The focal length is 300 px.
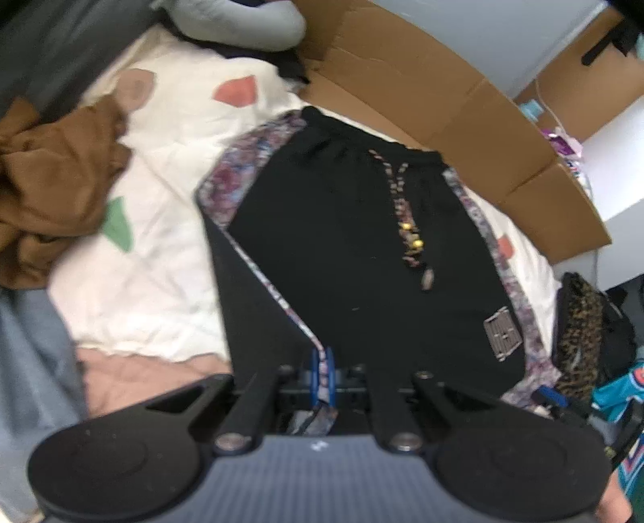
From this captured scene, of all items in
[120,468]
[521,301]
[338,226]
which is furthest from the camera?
[521,301]

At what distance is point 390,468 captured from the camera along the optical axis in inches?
1.76

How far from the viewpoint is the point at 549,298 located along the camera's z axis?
49.6cm

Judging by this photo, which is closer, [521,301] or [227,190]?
[227,190]

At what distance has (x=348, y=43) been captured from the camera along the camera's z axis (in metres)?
0.46

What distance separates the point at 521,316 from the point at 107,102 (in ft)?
2.37

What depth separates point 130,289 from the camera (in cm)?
24.8

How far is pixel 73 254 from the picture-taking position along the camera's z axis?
0.23m

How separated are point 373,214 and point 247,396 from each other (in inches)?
13.09

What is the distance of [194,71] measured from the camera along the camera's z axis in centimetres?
31.7

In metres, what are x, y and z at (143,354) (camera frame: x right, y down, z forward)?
(-0.165, 0.075, 0.237)

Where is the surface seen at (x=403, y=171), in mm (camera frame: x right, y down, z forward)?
(127, -154, 413)

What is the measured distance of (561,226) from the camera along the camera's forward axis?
46.8cm

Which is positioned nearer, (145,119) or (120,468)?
(120,468)

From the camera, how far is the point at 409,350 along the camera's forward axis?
0.33 meters

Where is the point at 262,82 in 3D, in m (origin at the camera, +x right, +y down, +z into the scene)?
(-0.083, -0.283, 0.364)

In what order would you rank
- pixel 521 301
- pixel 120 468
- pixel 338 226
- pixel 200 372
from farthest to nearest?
pixel 521 301 → pixel 338 226 → pixel 200 372 → pixel 120 468

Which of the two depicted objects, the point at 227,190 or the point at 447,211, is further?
the point at 447,211

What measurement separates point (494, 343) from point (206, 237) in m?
0.42

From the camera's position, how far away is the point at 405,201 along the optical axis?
0.40 meters

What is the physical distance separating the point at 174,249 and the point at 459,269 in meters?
0.38

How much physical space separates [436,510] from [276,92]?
18.93 inches

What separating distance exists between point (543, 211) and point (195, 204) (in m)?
0.63
